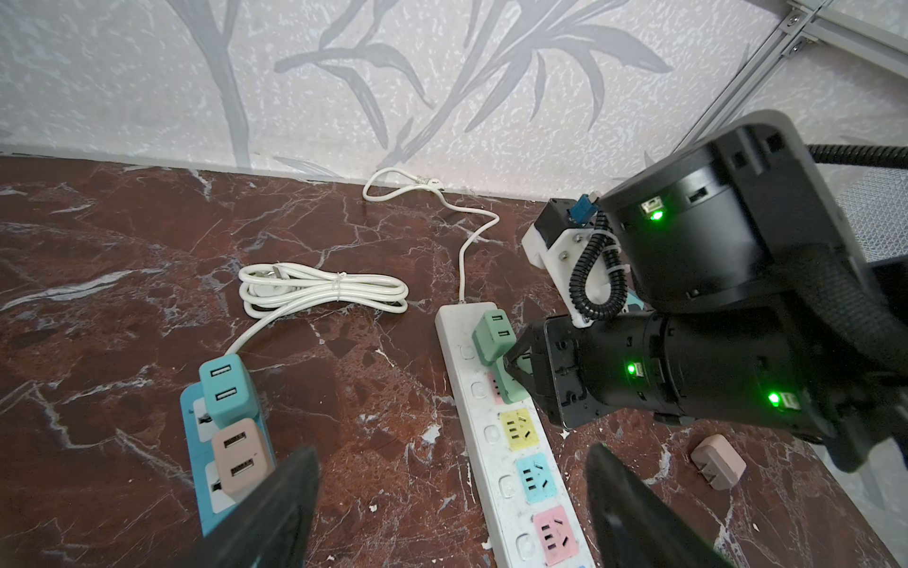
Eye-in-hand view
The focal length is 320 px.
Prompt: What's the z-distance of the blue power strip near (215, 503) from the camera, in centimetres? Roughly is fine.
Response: Around 23 centimetres.

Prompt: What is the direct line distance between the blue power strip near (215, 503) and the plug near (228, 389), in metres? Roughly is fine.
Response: I'd say 0.08 metres.

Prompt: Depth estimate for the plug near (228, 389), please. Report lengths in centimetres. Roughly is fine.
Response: Close to 23 centimetres.

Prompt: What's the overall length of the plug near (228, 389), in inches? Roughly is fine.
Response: Somewhere around 2 inches.

